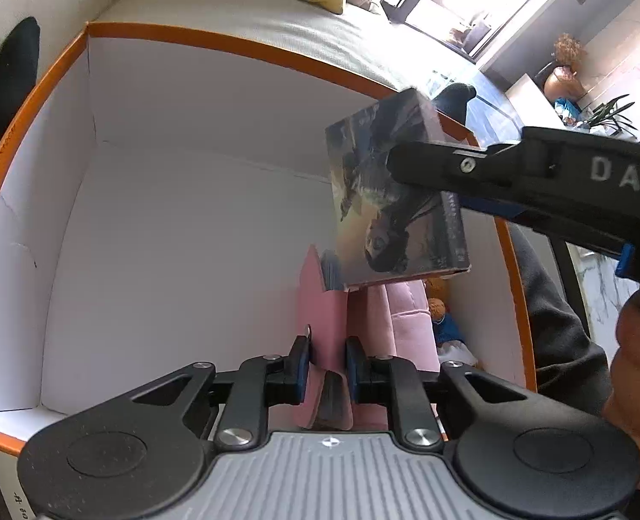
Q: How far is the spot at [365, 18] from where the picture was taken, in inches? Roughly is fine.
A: Approximately 21 in.
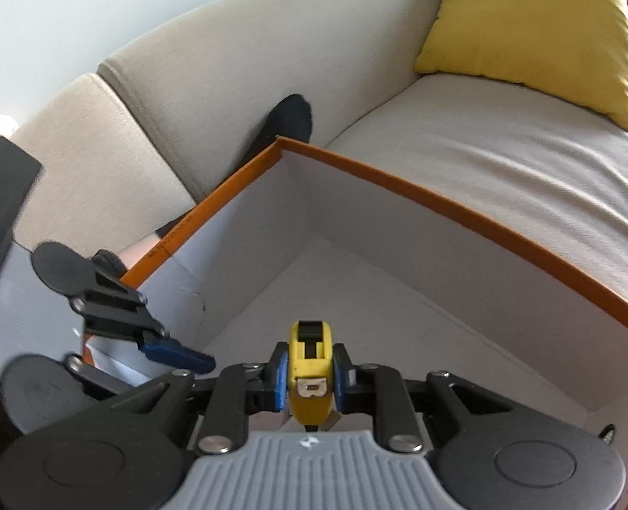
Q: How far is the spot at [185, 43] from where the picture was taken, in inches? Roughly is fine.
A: Approximately 13 in.
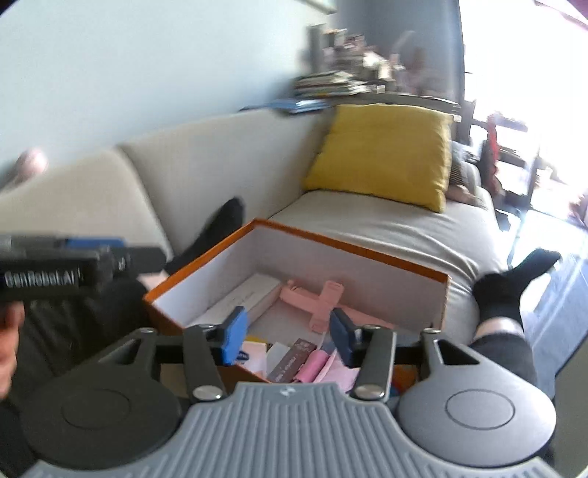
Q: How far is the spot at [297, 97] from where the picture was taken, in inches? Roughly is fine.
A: Approximately 44 in.
